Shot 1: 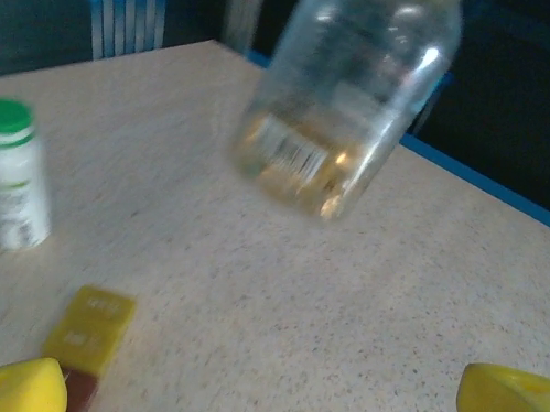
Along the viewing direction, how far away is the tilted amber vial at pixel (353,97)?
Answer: 129 mm
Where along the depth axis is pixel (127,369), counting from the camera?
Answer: 270 mm
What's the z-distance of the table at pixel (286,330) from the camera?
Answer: 328 mm
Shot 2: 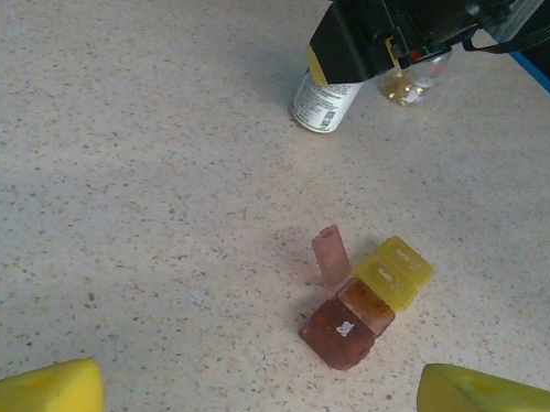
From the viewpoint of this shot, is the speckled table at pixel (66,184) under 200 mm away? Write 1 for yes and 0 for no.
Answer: 0
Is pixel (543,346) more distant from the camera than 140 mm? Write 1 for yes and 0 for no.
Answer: 1
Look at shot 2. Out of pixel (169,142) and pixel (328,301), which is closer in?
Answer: pixel (328,301)
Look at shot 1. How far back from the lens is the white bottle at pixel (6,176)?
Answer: 273 mm
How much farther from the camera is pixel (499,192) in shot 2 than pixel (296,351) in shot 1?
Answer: 155 mm
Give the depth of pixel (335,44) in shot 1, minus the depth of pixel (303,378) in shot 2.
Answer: -130 mm
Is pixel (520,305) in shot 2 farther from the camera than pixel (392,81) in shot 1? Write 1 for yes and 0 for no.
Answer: 1
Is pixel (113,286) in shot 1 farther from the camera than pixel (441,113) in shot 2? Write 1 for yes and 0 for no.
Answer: 0
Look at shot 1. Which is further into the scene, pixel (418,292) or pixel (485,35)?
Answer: pixel (485,35)
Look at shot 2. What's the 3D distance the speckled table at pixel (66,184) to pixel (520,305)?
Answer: 374 mm
